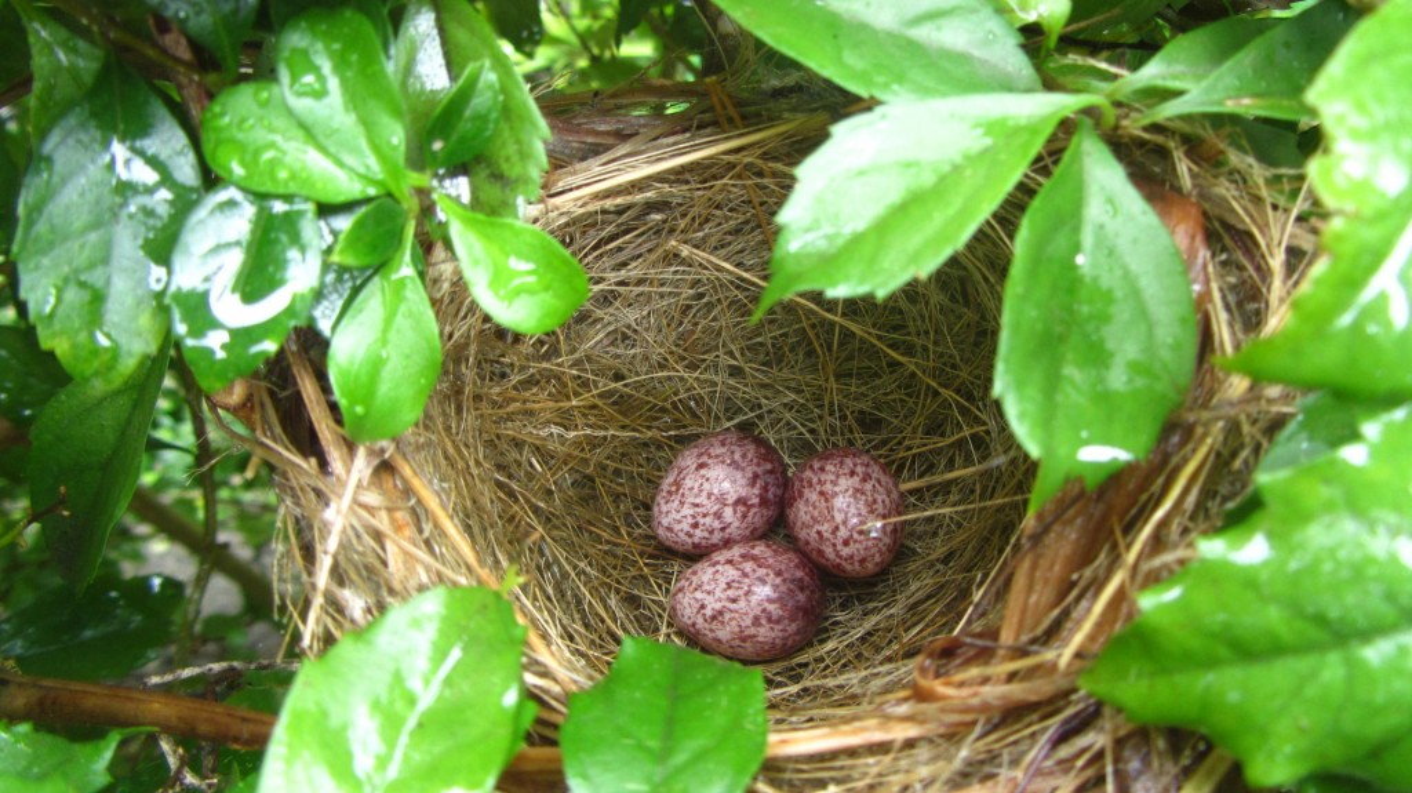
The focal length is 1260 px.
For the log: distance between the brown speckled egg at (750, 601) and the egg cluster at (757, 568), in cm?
0.7 centimeters

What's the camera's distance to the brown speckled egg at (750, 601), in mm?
181 millimeters

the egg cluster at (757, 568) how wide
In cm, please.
3.3 centimeters

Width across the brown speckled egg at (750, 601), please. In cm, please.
1.7 centimeters

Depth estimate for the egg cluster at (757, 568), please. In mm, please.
186 millimeters

